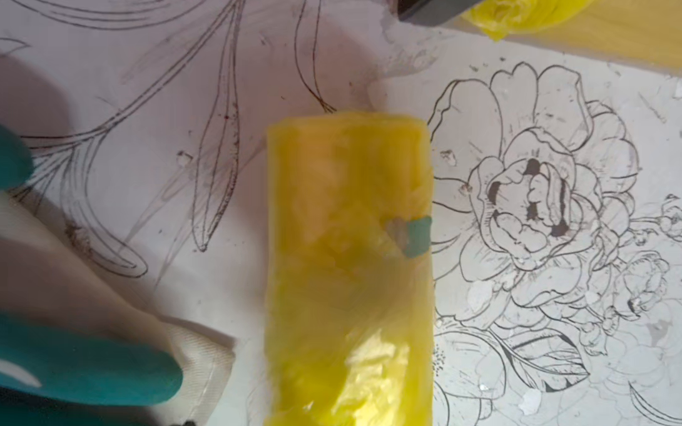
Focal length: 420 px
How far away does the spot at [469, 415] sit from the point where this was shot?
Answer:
About 179 millimeters
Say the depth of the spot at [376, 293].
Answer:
About 114 millimeters
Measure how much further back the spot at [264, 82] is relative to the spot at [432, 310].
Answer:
About 20 millimeters
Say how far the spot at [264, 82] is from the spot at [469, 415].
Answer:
About 152 millimeters
